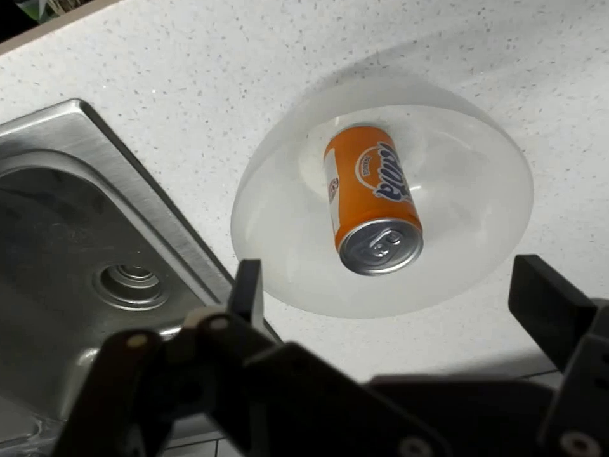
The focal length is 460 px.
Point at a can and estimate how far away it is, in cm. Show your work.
Pixel: (373, 211)
Opposite edges: (330, 212), (408, 187)
Span in pixels = √((408 - 330)² + (212 - 187)²) = 82 px
True span ≈ 5.4 cm
Depth = focal length × true span / span in pixels = 460 × 5.4 / 82 = 30.3 cm
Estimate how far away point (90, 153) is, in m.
0.36
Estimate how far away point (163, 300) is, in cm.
71.0
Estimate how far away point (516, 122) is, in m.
0.36
